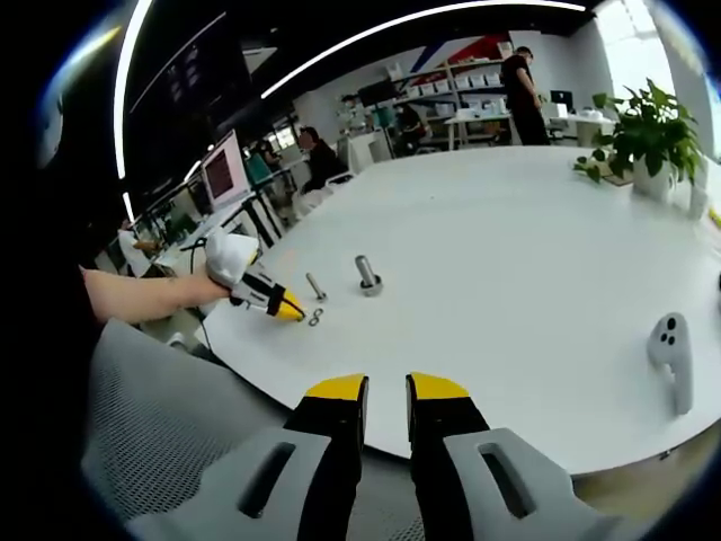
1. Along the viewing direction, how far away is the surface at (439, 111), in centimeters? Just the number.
463.5
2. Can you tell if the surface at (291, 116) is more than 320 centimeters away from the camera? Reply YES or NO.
YES
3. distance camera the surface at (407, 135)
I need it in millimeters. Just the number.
4267
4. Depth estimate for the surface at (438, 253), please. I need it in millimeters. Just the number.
419
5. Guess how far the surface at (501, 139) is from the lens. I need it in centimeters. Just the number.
375.5
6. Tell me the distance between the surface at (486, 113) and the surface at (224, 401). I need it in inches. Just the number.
143.2
